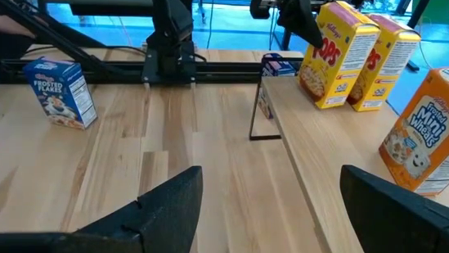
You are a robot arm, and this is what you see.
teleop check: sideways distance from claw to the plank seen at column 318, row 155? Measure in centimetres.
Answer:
right 7.4 cm
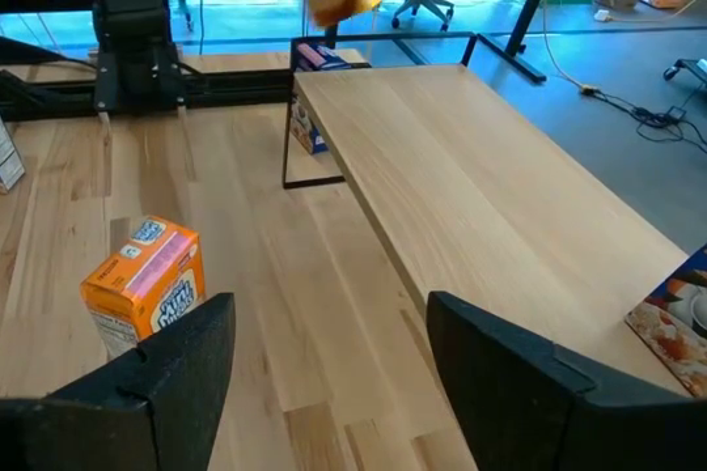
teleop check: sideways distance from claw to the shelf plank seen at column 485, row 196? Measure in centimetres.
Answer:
right 12.8 cm
